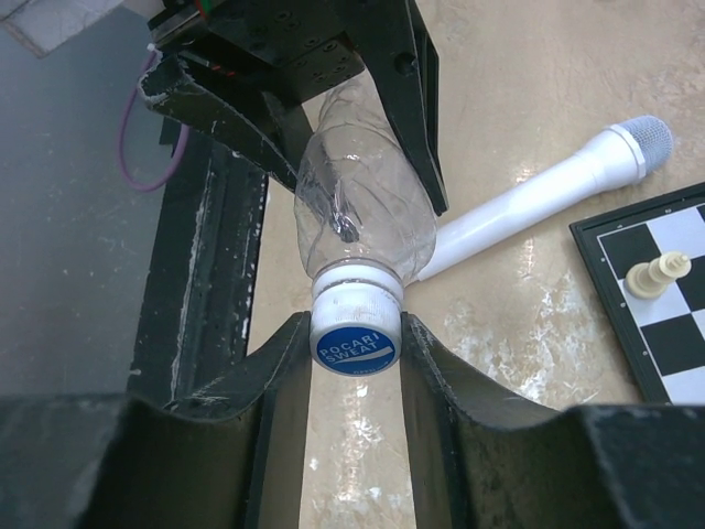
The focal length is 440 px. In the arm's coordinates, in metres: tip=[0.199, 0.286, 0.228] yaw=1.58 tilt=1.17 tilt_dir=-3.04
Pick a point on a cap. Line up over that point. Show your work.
Cap: pixel (356, 314)
Where the gripper would land: (357, 323)
Gap right in the picture ≈ 0.005 m
Gap up in the picture ≈ -0.001 m
Picture right, in the arm's axes = (cos(yaw), sin(yaw)) = (cos(1.58), sin(1.58)) = (-0.009, 1.000)
Picture up, in the arm's axes = (-sin(yaw), cos(yaw)) = (-1.000, -0.009)
Move = gap right × picture right + gap up × picture up = 0.005 × (-0.009, 1.000) + (-0.001) × (-1.000, -0.009) = (0.001, 0.005) m
New position = tip + move = (0.199, 0.286) + (0.001, 0.005) = (0.200, 0.291) m
Length of the move = √(0.001² + 0.005²) = 0.005 m
Lined up to begin with (within 0.02 m)? 0.005 < 0.02, so yes
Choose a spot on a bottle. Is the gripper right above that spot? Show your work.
Bottle: pixel (366, 219)
Where the gripper would land: (357, 323)
Gap right in the picture ≈ 0.004 m
Gap up in the picture ≈ 0.036 m
Picture right, in the arm's axes = (cos(yaw), sin(yaw)) = (cos(1.58), sin(1.58)) = (-0.009, 1.000)
Picture up, in the arm's axes = (-sin(yaw), cos(yaw)) = (-1.000, -0.009)
Move = gap right × picture right + gap up × picture up = 0.004 × (-0.009, 1.000) + 0.036 × (-1.000, -0.009) = (-0.036, 0.004) m
New position = tip + move = (0.199, 0.286) + (-0.036, 0.004) = (0.163, 0.290) m
Length of the move = √((-0.036)² + 0.004²) = 0.036 m
Lined up (within 0.02 m)? 0.036 ≥ 0.02, so no
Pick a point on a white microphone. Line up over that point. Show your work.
White microphone: pixel (632, 148)
Where the gripper would land: (357, 323)
Gap right in the picture ≈ 0.165 m
Gap up in the picture ≈ 0.144 m
Picture right, in the arm's axes = (cos(yaw), sin(yaw)) = (cos(1.58), sin(1.58)) = (-0.009, 1.000)
Picture up, in the arm's axes = (-sin(yaw), cos(yaw)) = (-1.000, -0.009)
Move = gap right × picture right + gap up × picture up = 0.165 × (-0.009, 1.000) + 0.144 × (-1.000, -0.009) = (-0.145, 0.164) m
New position = tip + move = (0.199, 0.286) + (-0.145, 0.164) = (0.054, 0.450) m
Length of the move = √((-0.145)² + 0.164²) = 0.219 m
Lined up to begin with (within 0.02 m)? 0.219 ≥ 0.02, so no
